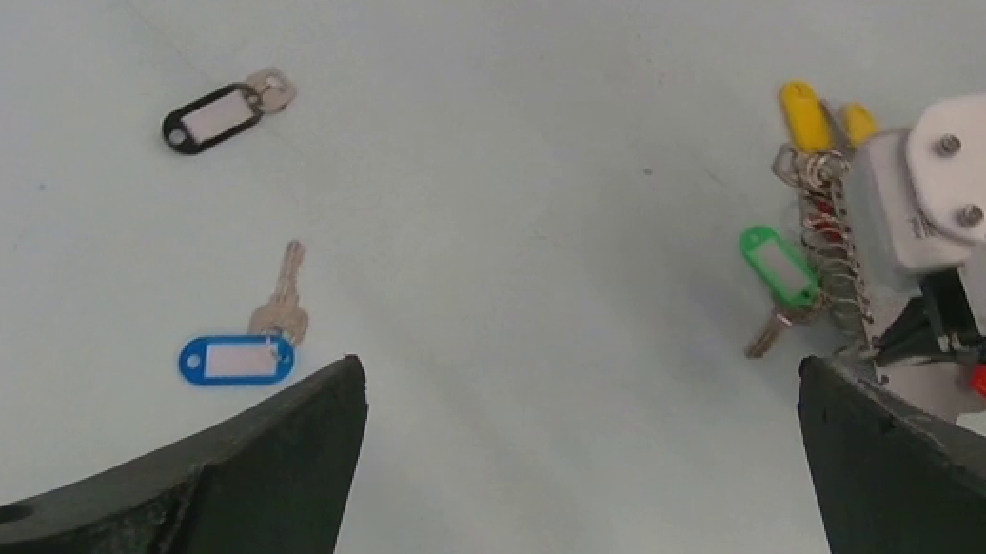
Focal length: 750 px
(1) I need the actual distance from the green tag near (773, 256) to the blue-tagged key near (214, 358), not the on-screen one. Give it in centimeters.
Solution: Approximately 27.2 centimeters
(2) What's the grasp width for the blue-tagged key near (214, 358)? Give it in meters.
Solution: Approximately 0.022 meters
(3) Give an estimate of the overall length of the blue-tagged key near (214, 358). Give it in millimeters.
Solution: Approximately 49 millimeters
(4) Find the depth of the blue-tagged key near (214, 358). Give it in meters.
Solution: Approximately 0.323 meters
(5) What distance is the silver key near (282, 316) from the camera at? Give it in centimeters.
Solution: Approximately 33.5 centimeters
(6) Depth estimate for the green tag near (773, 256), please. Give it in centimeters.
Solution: Approximately 38.8 centimeters
